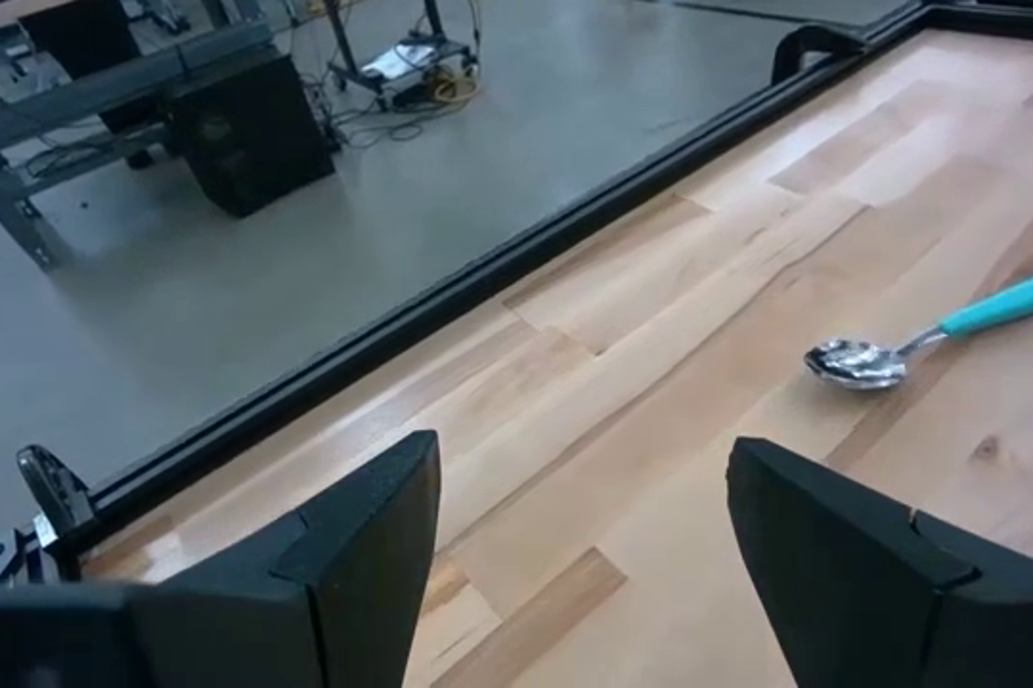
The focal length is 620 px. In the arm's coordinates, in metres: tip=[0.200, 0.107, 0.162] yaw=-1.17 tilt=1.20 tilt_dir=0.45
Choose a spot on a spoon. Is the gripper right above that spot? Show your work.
Spoon: pixel (953, 331)
Where the gripper would land: below the picture
Offset right in the picture ≈ 0.201 m
Offset up in the picture ≈ 0.185 m
Picture right, in the arm's axes = (cos(yaw), sin(yaw)) = (cos(-1.17), sin(-1.17)) = (0.390, -0.921)
Picture up, in the arm's axes = (-sin(yaw), cos(yaw)) = (0.921, 0.390)
Move = offset right × picture right + offset up × picture up = 0.201 × (0.390, -0.921) + 0.185 × (0.921, 0.390) = (0.249, -0.113) m
New position = tip + move = (0.200, 0.107) + (0.249, -0.113) = (0.449, -0.006) m
Distance to move = √(0.249² + (-0.113)²) = 0.273 m
Lined up (within 0.02 m)? 0.273 ≥ 0.02, so no
